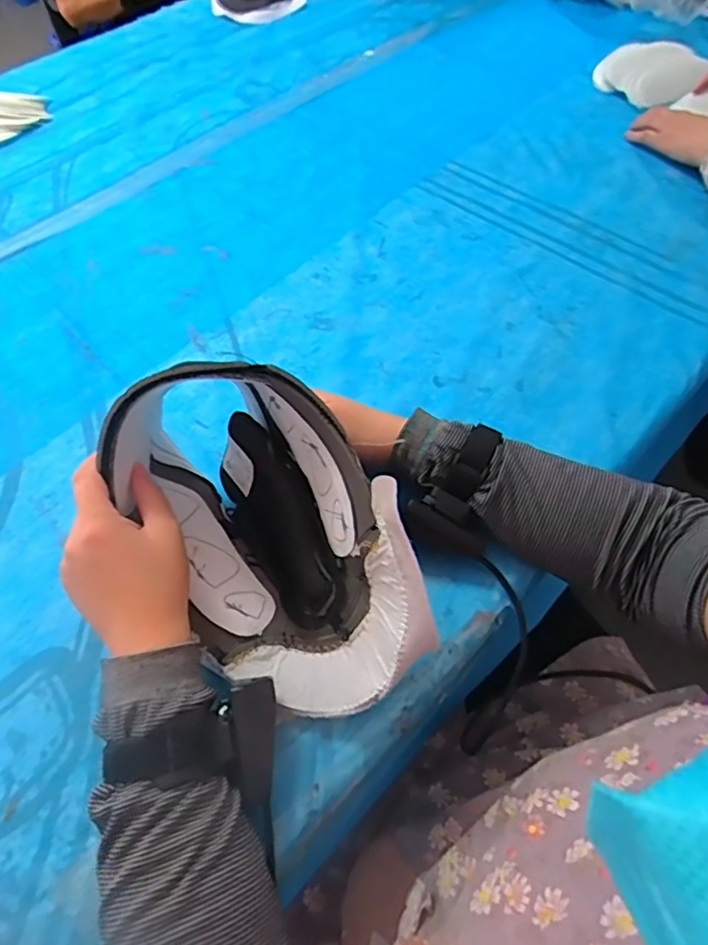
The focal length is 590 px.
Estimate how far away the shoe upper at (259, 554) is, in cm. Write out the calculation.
Edge pixels: (174, 365), (386, 696)
Actual span ≈ 27.1 cm
Apparent span = √((386 - 174)² + (696 - 365)²) = 393 px
Depth = focal length × actual span / apparent span = 590 × 27.1 / 393 = 40.7 cm
